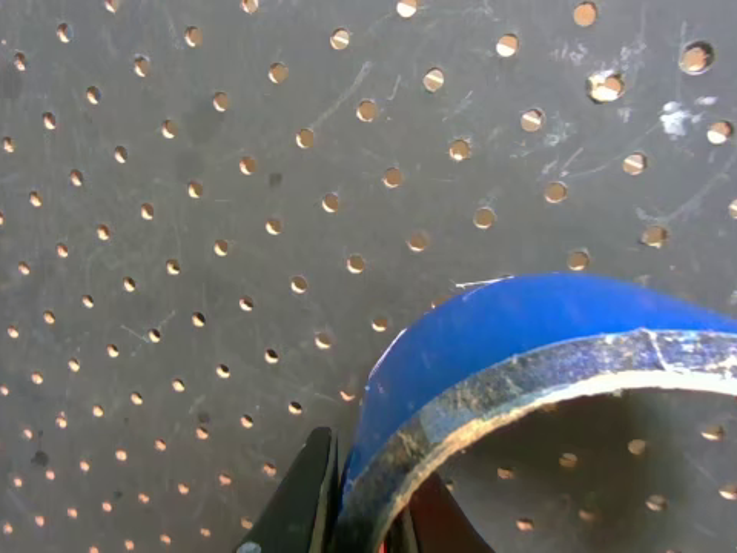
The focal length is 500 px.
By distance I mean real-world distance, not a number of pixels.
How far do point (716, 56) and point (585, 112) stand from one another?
1.16 inches

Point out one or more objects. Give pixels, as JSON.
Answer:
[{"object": "blue tape roll", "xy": [532, 361]}]

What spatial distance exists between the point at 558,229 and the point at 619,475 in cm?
7.5

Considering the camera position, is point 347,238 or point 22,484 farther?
point 22,484

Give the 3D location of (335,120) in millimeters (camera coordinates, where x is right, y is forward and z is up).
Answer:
(-9, 139, 43)

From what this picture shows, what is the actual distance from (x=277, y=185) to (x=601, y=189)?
0.288ft

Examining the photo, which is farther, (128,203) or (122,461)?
(122,461)

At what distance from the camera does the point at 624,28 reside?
0.392ft

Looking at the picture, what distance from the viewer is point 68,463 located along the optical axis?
191 millimetres

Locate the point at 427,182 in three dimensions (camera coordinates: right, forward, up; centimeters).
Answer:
(1.6, 13.7, 2.6)

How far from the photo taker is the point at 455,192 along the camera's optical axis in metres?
0.136

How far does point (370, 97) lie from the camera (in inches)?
5.34

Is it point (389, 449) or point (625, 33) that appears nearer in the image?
point (389, 449)

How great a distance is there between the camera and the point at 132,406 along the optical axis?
0.177 meters

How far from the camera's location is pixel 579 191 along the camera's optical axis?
12.9cm

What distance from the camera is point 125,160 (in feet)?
0.514

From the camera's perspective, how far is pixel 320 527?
7.0 centimetres
